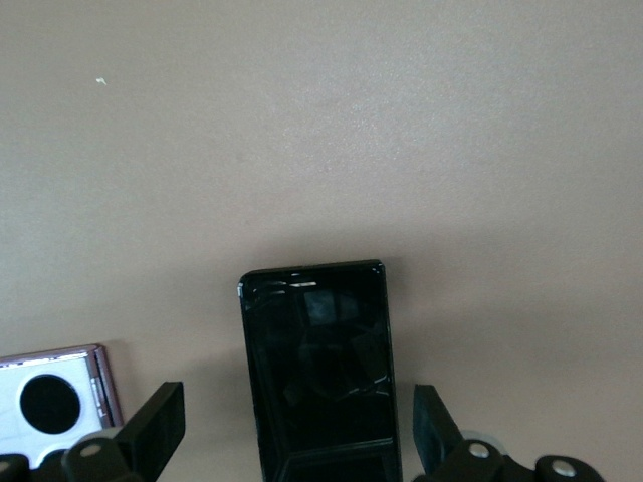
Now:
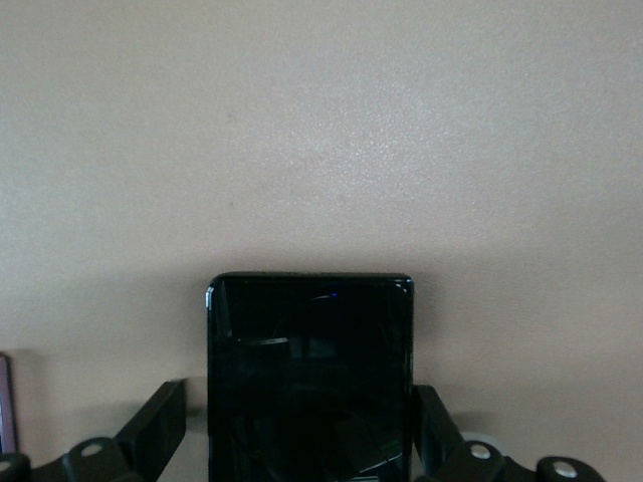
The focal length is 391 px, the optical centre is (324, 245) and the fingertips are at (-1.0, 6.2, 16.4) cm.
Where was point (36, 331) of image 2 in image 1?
[120, 326]
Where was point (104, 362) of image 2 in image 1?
[171, 344]
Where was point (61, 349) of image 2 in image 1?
[140, 337]
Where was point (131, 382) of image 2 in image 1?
[191, 357]
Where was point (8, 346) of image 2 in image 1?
[103, 339]
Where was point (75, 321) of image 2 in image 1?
[147, 317]
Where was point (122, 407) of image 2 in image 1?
[188, 375]
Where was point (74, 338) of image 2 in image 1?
[148, 329]
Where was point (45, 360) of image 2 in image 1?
[130, 346]
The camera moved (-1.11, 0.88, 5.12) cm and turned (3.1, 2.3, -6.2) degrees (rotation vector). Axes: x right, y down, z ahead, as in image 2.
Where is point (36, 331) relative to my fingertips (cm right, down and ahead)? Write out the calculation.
In image 1: (120, 326)
Lens distortion: small
With the camera's turn undone = (120, 326) rotated by (-3.1, -2.3, 6.2) degrees = (88, 326)
Disparity in x = 88 - 36 = 52 px
Pixels from centre = 88 - 324 = -236 px
Depth = (focal length · move right - pixels from centre · move ahead) / disparity = (391 · (-1.11) - (-236) · 5.12) / 52 = (-434.01 - (-1208.32)) / 52 = 774.31 / 52 = 14.9 cm
Right of the camera = (x - centre x) · depth / focal length = (36 - 324) · 14.9 / 391 = -11.0 cm
Down from the camera = (y - centre y) · depth / focal length = (331 - 245) · 14.9 / 391 = 3.3 cm
Offset = (right, down, depth) - fingertips = (-11.0, 3.3, 14.9) - (-1.0, 6.2, 16.4) = (-10.0, -2.9, -1.5) cm
Between the fingers? no
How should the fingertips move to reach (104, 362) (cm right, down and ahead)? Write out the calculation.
In image 1: (171, 344)
Lens distortion: small
With the camera's turn undone = (171, 344) rotated by (-3.1, -2.3, 6.2) degrees = (139, 350)
Disparity in x = 139 - 104 = 35 px
Pixels from centre = 139 - 324 = -185 px
Depth = (focal length · move right - pixels from centre · move ahead) / disparity = (391 · (-1.11) - (-185) · 5.12) / 35 = (-434.01 - (-947.2)) / 35 = 513.19 / 35 = 14.7 cm
Right of the camera = (x - centre x) · depth / focal length = (104 - 324) · 14.7 / 391 = -8.3 cm
Down from the camera = (y - centre y) · depth / focal length = (362 - 245) · 14.7 / 391 = 4.4 cm
Offset = (right, down, depth) - fingertips = (-8.3, 4.4, 14.7) - (-1.0, 6.2, 16.4) = (-7.3, -1.8, -1.7) cm
Between the fingers? no
